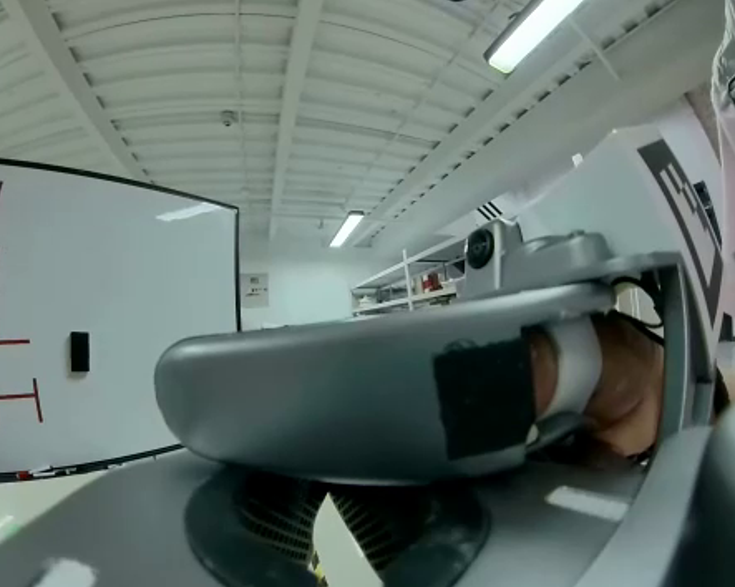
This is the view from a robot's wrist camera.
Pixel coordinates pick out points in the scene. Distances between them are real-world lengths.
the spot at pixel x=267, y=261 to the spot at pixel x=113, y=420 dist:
343.9 cm
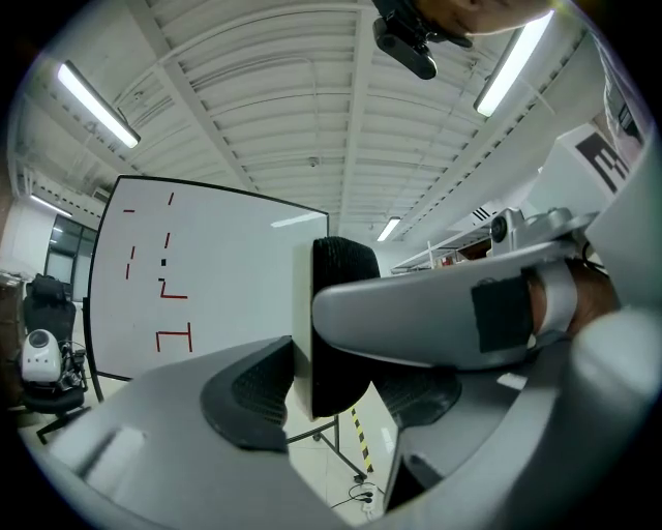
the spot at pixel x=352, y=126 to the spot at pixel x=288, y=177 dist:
123.7 cm
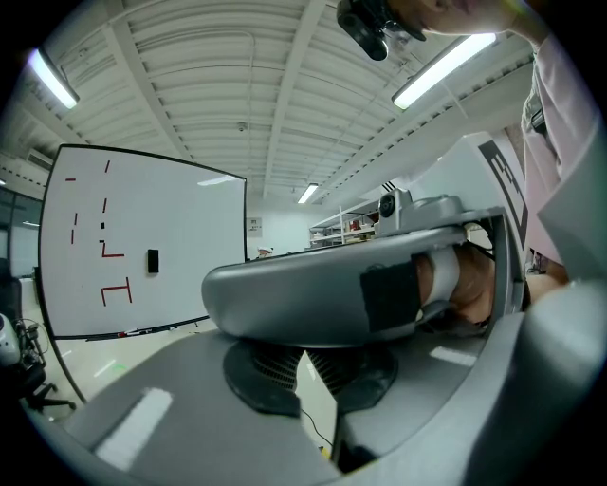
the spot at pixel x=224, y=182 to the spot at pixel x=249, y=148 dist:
177.4 cm
